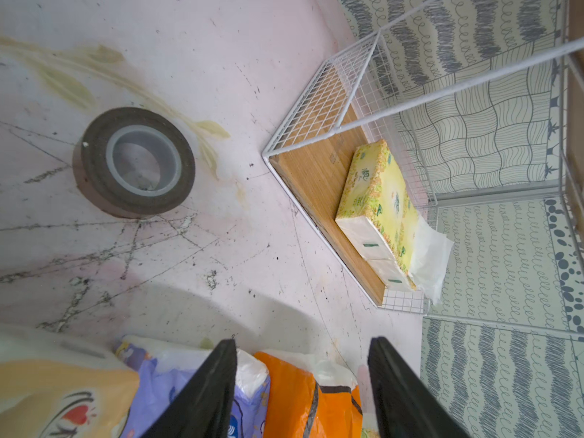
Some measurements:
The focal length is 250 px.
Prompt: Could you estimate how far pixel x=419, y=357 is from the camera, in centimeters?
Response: 54.5 centimeters.

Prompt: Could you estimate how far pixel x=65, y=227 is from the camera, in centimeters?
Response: 13.6 centimeters.

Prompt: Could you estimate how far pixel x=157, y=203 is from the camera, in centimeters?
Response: 14.5 centimeters.

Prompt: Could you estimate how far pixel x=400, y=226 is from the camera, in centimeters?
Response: 34.1 centimeters.

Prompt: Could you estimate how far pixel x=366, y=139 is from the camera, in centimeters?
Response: 39.6 centimeters.

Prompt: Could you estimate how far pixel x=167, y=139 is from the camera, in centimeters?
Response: 15.0 centimeters.

